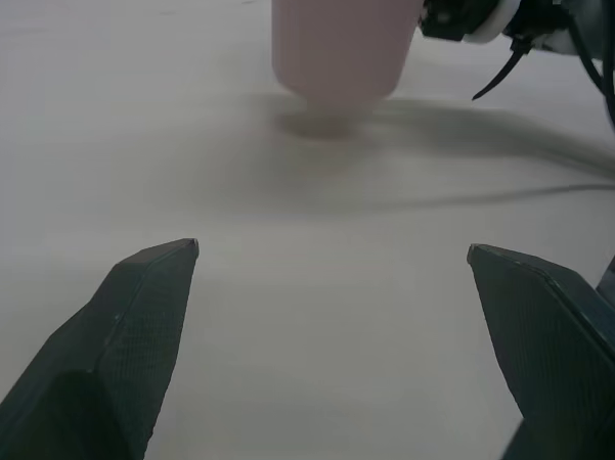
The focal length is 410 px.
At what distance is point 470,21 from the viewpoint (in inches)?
8.96

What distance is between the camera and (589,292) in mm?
69

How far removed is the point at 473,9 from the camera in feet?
0.728

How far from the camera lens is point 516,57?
27.2 centimetres

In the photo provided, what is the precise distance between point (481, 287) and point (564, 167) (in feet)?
0.742

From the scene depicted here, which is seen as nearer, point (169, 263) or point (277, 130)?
point (169, 263)

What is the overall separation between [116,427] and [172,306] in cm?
2.6

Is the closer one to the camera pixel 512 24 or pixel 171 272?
pixel 171 272

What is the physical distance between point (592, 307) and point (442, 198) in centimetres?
16.7

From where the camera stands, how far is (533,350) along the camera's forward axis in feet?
0.242

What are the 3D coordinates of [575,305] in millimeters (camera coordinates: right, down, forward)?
(43, 12, 64)

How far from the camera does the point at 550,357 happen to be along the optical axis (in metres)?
0.069

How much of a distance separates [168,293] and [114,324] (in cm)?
2.0

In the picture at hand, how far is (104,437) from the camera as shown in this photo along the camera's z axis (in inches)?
2.37

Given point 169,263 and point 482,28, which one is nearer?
point 169,263

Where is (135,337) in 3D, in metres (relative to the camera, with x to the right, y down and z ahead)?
(-0.028, 0.018, 0.065)

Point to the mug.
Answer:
(337, 47)

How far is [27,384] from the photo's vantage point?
0.055m
